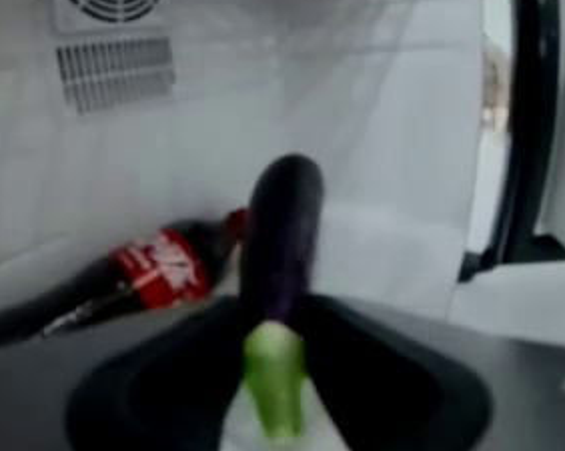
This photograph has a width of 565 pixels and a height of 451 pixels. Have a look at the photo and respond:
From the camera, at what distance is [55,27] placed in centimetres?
13.3

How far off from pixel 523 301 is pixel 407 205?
0.163m

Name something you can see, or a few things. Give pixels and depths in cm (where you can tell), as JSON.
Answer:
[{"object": "cola bottle", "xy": [129, 273], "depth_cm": 17.8}, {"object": "dark purple eggplant", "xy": [283, 227]}]

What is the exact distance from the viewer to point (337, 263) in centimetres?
27.0

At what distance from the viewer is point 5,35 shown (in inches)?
4.41

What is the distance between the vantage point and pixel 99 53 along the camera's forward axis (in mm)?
161

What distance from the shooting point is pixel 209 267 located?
0.219 metres

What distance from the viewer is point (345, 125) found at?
0.926ft

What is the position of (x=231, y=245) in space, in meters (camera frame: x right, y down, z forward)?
(-0.042, 0.017, 0.251)

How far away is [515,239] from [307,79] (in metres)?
0.254

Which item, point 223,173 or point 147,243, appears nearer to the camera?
point 147,243

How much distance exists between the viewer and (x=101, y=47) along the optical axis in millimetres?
160

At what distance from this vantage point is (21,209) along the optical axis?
0.154 metres

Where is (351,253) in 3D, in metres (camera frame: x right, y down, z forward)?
(0.063, 0.026, 0.278)

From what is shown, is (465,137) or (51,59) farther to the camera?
(465,137)

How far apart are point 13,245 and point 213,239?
5.47 inches

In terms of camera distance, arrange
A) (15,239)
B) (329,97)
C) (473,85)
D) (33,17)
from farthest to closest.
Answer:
(329,97) → (473,85) → (15,239) → (33,17)

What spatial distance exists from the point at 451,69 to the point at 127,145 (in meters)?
0.261
